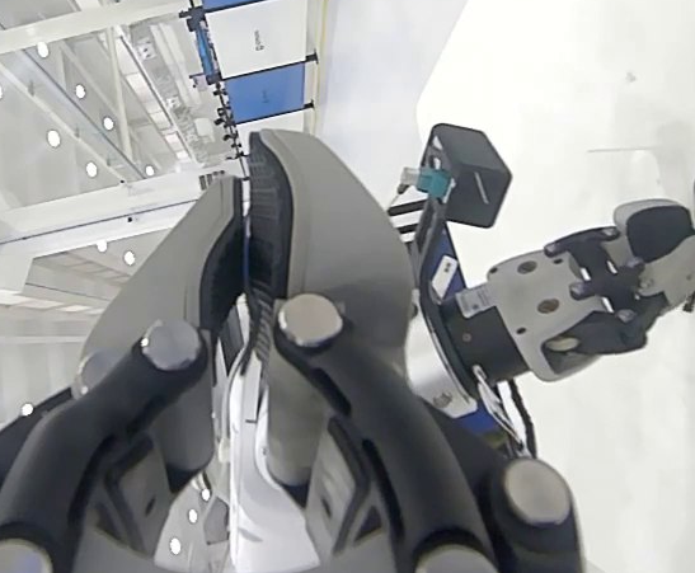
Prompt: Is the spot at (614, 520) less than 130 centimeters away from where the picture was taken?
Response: yes

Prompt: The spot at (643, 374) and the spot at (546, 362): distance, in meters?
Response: Estimated: 0.209 meters.

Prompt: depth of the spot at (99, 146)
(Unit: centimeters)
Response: I'd say 678.6 centimeters.

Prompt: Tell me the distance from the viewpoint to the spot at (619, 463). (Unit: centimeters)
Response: Depth: 61.0 centimeters.

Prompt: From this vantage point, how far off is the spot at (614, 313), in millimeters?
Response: Estimated at 343 millimeters.

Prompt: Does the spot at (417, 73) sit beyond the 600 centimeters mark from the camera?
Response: no

